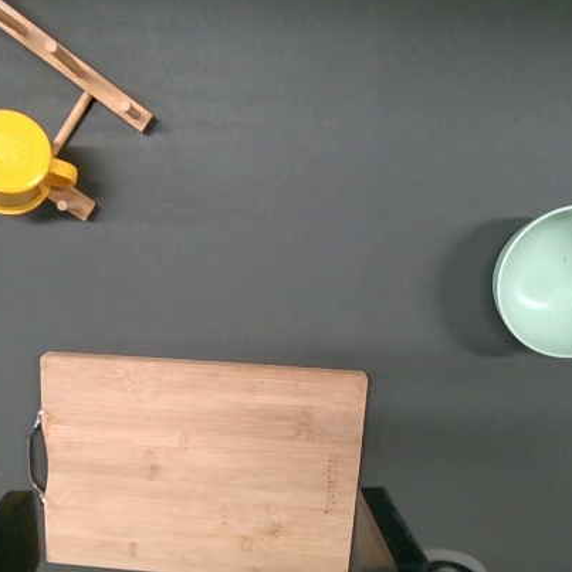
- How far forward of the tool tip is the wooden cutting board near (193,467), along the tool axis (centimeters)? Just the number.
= 39.7
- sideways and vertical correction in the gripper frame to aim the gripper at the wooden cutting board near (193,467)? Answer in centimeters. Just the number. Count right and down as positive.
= (-3.2, 13.0)
